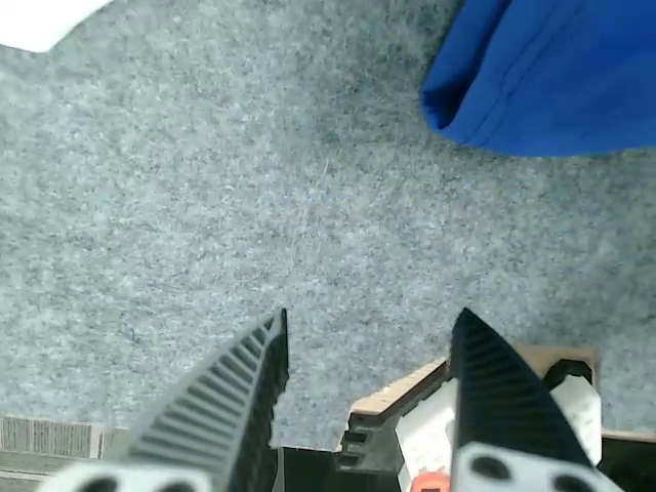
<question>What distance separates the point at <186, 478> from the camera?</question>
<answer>Somewhere near 7.2 centimetres.</answer>
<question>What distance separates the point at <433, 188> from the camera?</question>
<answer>Somewhere near 18.3 centimetres.</answer>
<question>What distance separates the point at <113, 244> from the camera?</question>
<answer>Somewhere near 18.2 centimetres.</answer>
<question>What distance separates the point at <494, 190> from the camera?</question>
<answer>Somewhere near 18.5 centimetres.</answer>
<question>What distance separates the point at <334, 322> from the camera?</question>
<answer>Somewhere near 20.8 centimetres.</answer>
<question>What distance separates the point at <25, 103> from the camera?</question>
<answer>Somewhere near 15.6 centimetres.</answer>
